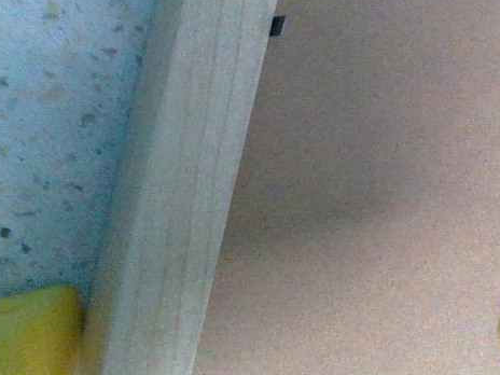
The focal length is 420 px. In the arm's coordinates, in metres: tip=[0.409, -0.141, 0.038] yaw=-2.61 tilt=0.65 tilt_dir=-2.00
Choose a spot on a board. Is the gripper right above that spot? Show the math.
Board: pixel (425, 115)
Going straight down, the gripper lands at: (241, 274)
Offset right in the picture ≈ 0.067 m
Offset up in the picture ≈ 0.043 m
Picture right, in the arm's axes = (cos(yaw), sin(yaw)) = (cos(-2.61), sin(-2.61)) = (-0.862, -0.507)
Picture up, in the arm's axes = (-sin(yaw), cos(yaw)) = (0.507, -0.862)
Move = offset right * picture right + offset up * picture up = 0.067 * (-0.862, -0.507) + 0.043 * (0.507, -0.862) = (-0.036, -0.071) m
Goal = tip + move = (0.409, -0.141) + (-0.036, -0.071) = (0.373, -0.212) m
Distance to move = sqrt((-0.036)^2 + (-0.071)^2) = 0.080 m
Lined up (within 0.02 m)? 0.080 >= 0.02, so no
